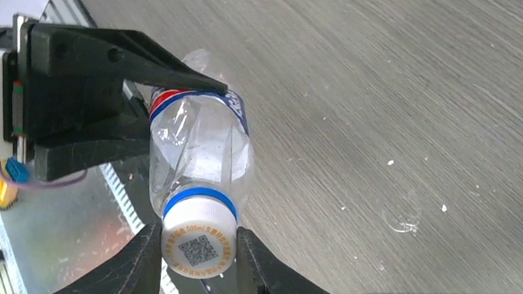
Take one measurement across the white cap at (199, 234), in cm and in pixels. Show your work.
Actual size ~ 3.3 cm
Endpoints: (199, 196), (199, 278)
Apparent size = 278 - 196 = 82 px
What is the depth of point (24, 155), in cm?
21.4
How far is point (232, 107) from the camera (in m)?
0.229
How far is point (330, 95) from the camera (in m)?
0.387
